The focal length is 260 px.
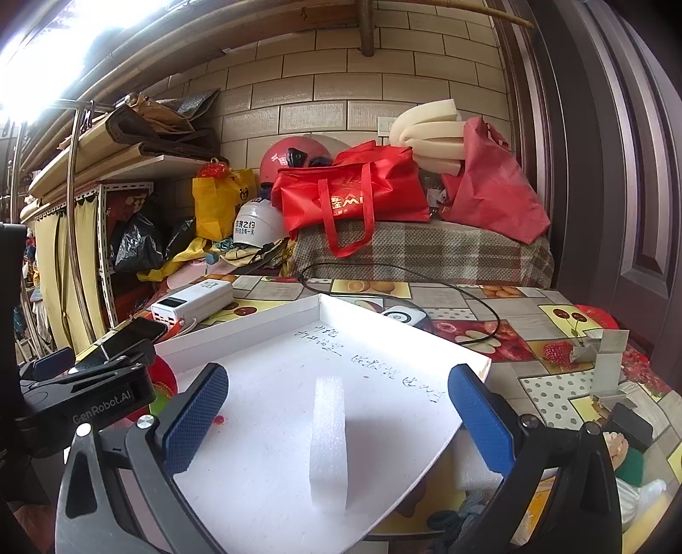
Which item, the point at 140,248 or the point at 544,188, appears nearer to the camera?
the point at 544,188

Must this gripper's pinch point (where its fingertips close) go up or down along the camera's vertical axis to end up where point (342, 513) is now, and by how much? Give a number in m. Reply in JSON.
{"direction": "down", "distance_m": 0.101}

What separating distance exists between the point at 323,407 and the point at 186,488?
121 millimetres

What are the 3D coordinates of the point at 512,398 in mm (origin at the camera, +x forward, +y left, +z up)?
(212, -182, -114)

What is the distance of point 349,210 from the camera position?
0.60 metres

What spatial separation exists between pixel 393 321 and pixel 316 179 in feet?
1.59

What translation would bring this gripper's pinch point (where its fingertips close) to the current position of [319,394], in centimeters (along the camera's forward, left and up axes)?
(3.7, 1.4, -3.4)

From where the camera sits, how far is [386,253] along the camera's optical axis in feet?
2.12

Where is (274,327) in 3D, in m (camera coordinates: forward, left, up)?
(0.325, 0.081, -0.049)

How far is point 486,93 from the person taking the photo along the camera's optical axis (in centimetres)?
71.4

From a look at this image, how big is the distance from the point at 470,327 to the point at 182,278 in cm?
83.3

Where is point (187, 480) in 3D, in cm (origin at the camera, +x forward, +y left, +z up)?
(12.6, 10.6, -13.6)

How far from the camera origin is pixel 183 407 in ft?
0.24

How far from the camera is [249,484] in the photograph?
0.442ft

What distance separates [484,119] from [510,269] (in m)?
0.67

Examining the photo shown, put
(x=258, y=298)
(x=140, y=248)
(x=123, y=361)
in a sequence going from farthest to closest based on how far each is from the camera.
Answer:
(x=140, y=248)
(x=258, y=298)
(x=123, y=361)

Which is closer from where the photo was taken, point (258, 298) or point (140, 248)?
point (258, 298)

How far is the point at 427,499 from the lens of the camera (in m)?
0.13

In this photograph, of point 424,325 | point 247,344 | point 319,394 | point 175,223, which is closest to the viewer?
point 319,394

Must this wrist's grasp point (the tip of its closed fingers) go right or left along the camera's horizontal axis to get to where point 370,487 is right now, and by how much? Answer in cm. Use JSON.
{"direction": "right", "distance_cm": 2.1}

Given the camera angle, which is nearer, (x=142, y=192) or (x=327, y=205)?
(x=327, y=205)

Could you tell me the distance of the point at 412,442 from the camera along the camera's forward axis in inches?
6.91

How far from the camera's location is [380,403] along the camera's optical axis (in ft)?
0.72

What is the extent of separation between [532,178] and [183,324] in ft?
3.23

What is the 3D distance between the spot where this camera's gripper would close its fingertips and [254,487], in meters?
0.11

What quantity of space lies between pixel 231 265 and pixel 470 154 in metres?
0.74

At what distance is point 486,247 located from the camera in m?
0.57
